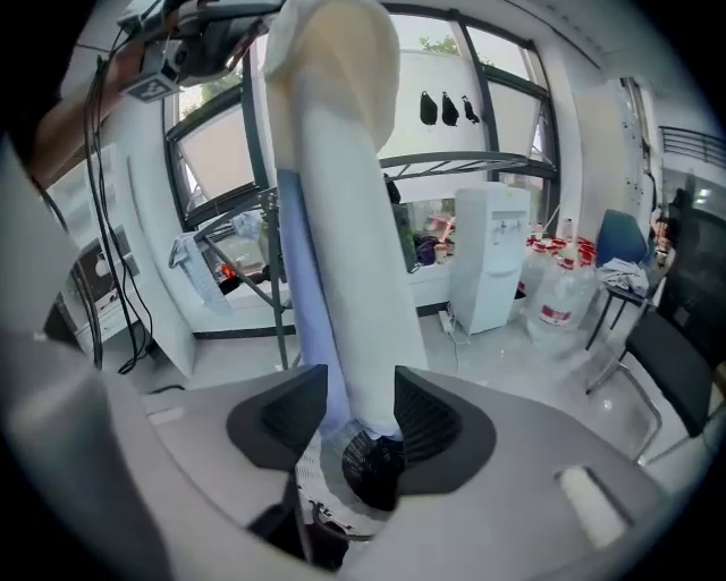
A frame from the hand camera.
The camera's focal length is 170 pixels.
<question>Say which is more distant from the camera: the surface at (225, 291) or the surface at (253, 371).</question>
<answer>the surface at (225, 291)</answer>
<question>Distance of the surface at (395, 195) from the lens?</question>
<answer>110.8 centimeters</answer>
<question>For this image, determine the depth of the surface at (419, 249).</question>
<answer>115.6 centimeters</answer>
<question>What is the true 3D distance from the surface at (253, 371) to the surface at (484, 178)?</question>
<answer>219.8 centimeters</answer>
<question>How far apart are the surface at (225, 335) and the surface at (395, 195) in real space, point to point?</question>
<answer>180.5 centimeters</answer>
<question>So how far away from us is the surface at (225, 335) in this picture?</question>
<answer>124.2 centimeters</answer>
<question>For this image, determine the depth of the surface at (484, 178).</question>
<answer>105.7 centimeters</answer>
<question>How far would I have to move to get from the surface at (419, 249) to the surface at (225, 291) in a straight line?</question>
<answer>156.1 centimeters</answer>
